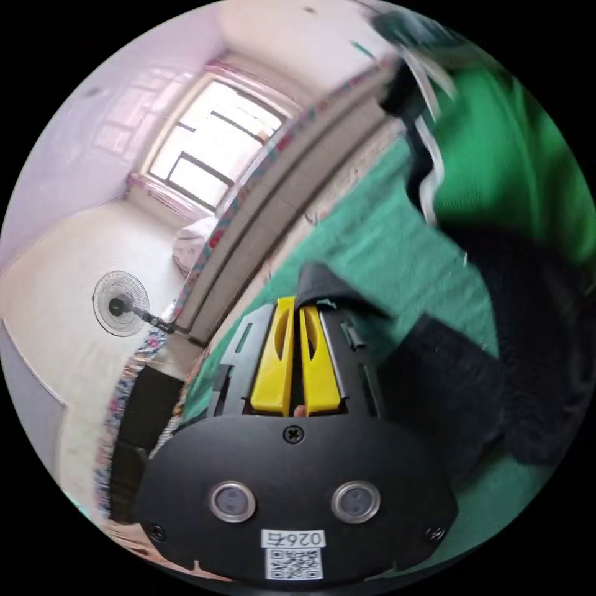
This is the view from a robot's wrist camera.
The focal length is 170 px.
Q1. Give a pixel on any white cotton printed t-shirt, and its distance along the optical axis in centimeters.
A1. I can't tell, because I don't see any white cotton printed t-shirt.

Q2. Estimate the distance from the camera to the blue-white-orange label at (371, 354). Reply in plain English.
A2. This image doesn't seem to have a blue-white-orange label in it.

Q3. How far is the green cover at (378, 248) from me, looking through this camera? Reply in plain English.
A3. I'd say 37.1 cm.

